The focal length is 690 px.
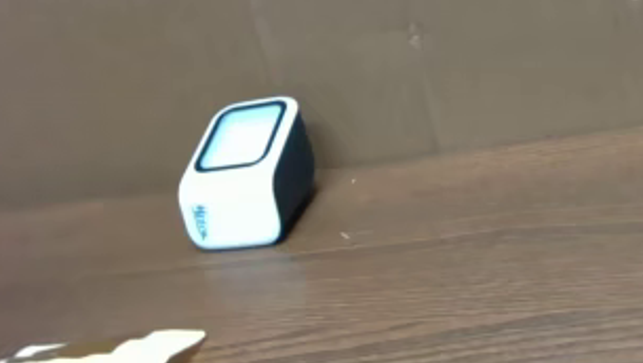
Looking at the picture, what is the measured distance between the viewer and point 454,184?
58.2 centimetres

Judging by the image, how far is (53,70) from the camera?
78.2cm

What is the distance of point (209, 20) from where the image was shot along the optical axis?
26.93 inches

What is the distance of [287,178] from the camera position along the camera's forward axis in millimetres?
598

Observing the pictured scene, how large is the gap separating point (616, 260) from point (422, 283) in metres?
0.129

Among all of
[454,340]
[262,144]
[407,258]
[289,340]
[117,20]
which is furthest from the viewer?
[117,20]

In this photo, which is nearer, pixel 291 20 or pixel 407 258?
pixel 407 258

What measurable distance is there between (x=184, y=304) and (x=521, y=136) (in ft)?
1.088

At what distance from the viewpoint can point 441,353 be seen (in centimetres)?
39.1

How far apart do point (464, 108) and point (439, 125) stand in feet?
0.103

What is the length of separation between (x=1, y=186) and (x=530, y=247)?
686mm

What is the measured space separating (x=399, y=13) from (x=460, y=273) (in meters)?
0.265

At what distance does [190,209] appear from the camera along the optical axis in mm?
595

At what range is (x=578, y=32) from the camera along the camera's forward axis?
22.19 inches

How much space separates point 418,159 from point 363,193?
73mm

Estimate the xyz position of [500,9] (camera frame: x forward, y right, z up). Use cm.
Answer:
(57.8, 15.6, 15.0)

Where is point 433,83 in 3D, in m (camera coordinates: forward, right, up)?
(0.633, 0.105, 0.092)

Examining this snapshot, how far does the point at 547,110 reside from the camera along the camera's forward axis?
607 mm

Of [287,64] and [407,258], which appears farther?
[287,64]

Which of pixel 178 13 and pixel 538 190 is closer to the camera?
pixel 538 190

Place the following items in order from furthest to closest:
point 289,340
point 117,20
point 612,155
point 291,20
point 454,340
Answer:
point 117,20
point 291,20
point 612,155
point 289,340
point 454,340

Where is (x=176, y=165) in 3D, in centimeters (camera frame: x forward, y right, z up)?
(78.6, -15.5, 1.8)

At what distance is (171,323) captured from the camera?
0.521 m
